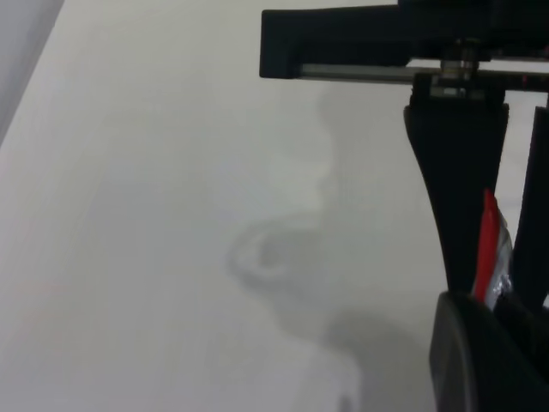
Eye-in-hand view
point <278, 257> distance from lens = 29.3 cm
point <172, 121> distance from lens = 34.1 cm
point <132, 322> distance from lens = 28.1 cm
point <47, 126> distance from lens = 34.3 cm
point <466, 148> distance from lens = 14.5 cm
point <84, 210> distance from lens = 31.4 cm
